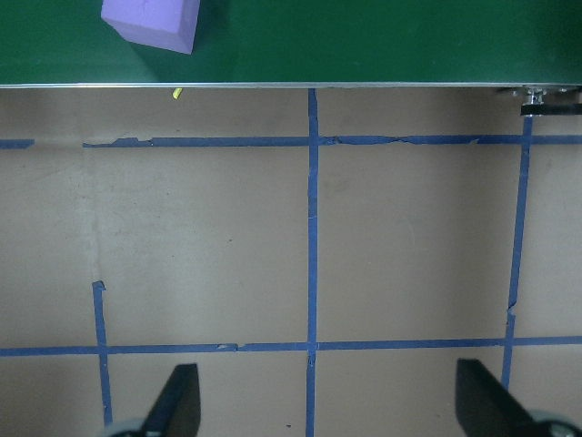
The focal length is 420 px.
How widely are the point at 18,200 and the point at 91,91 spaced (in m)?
0.15

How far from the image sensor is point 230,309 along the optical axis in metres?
0.49

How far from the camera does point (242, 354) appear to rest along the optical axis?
1.658 ft

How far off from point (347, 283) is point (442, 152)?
184mm

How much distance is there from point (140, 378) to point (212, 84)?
356 mm

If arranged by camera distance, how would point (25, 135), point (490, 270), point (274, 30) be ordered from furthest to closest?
point (490, 270) → point (25, 135) → point (274, 30)

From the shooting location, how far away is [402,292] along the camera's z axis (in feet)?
1.64

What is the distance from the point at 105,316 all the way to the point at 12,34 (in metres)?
0.30

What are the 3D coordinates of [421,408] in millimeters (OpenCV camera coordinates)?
(158, 238, 525)

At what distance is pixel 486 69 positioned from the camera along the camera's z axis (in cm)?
38.6

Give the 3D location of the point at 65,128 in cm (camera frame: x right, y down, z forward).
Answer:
(-24.8, -9.6, 45.5)

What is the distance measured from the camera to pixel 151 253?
481mm

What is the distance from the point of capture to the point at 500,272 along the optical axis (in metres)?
0.50

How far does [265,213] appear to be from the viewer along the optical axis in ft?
1.57

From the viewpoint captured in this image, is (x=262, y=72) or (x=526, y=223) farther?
(x=526, y=223)

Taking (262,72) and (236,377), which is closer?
(262,72)

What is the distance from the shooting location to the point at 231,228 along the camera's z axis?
48.0 centimetres

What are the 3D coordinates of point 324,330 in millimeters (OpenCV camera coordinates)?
(35, 135, 504)

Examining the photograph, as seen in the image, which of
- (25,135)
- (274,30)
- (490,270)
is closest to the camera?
(274,30)

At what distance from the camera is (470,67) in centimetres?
38.5

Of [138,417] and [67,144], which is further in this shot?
[138,417]

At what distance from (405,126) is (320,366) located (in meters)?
0.30

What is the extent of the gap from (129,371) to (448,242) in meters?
0.41
